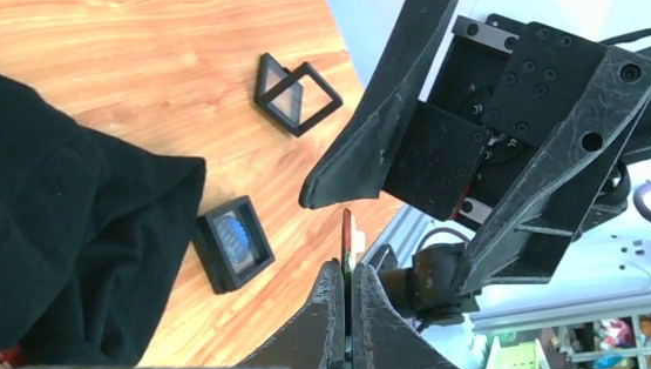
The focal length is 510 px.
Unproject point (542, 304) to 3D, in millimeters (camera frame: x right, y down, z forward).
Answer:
(381, 211, 859)

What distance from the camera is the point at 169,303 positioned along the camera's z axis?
0.398 meters

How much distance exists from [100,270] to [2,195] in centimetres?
6.9

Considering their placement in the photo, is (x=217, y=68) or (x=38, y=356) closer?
(x=38, y=356)

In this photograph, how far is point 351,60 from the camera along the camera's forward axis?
0.869 m

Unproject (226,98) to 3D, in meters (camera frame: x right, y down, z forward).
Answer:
(-0.099, -0.087, 0.527)

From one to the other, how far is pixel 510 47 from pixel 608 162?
7.0cm

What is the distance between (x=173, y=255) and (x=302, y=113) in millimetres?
311

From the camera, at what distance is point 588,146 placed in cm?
19.2

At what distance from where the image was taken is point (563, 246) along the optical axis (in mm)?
212

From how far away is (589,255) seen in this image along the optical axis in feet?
1.644

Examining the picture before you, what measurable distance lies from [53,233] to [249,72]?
1.071 ft

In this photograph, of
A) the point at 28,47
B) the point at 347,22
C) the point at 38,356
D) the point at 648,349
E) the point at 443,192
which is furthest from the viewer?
the point at 648,349

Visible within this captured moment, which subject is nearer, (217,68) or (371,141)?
(371,141)

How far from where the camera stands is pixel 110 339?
0.312 m

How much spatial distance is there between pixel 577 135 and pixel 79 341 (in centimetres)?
27.3

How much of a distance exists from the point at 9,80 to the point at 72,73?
0.070m

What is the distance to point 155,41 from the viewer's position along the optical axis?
465 mm

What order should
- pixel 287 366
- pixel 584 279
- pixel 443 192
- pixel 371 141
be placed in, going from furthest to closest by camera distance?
pixel 584 279
pixel 443 192
pixel 371 141
pixel 287 366

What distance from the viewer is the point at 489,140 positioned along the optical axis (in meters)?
0.235

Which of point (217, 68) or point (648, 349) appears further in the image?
point (648, 349)

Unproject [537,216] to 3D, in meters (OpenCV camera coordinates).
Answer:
(0.088, 0.013, 0.204)

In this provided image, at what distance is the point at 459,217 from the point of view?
24.8 cm
